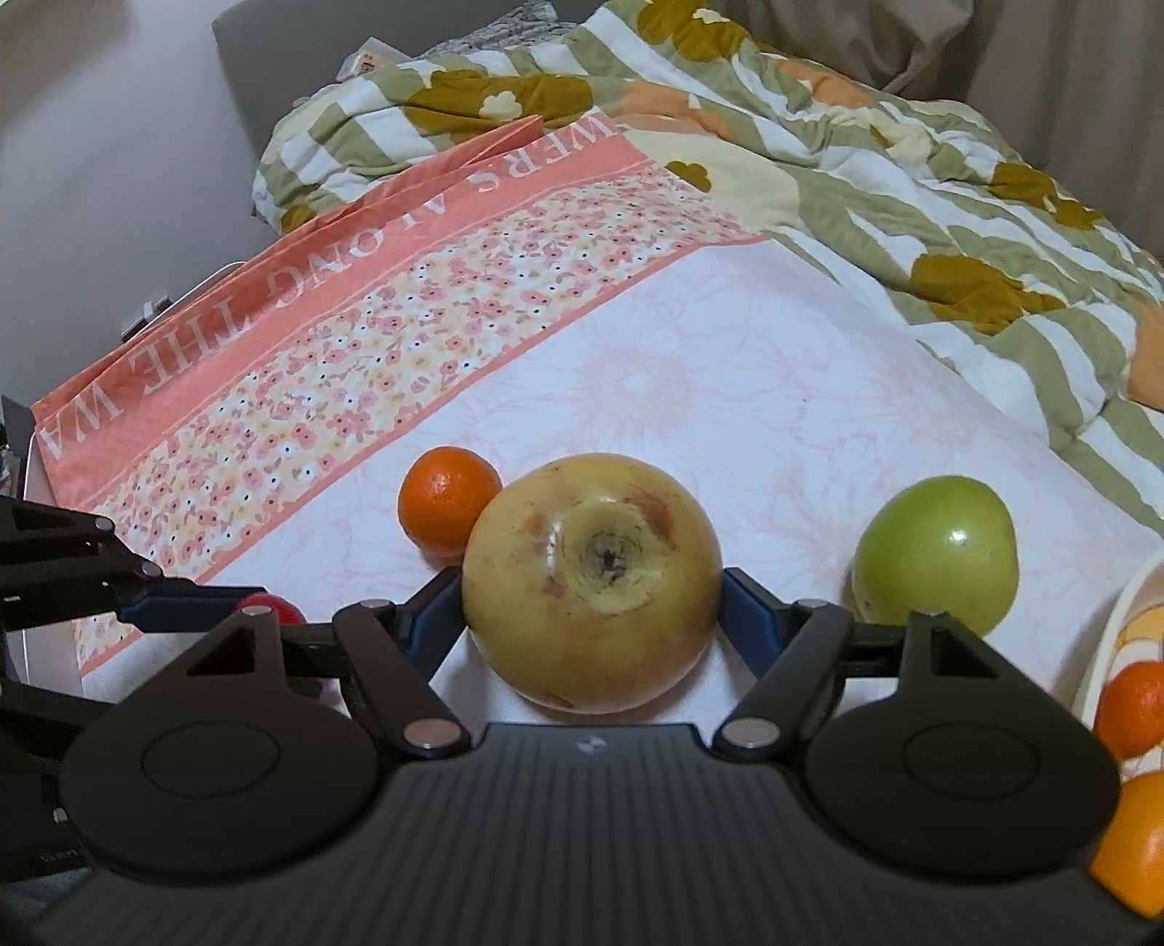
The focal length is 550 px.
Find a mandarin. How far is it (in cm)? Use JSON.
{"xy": [446, 503], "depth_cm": 16.5}
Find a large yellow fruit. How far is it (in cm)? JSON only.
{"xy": [594, 583], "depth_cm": 10.8}
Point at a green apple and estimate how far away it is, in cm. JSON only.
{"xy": [935, 557], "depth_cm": 12.5}
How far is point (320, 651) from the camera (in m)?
0.082
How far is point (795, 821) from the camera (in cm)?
4.1
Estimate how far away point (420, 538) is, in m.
0.172
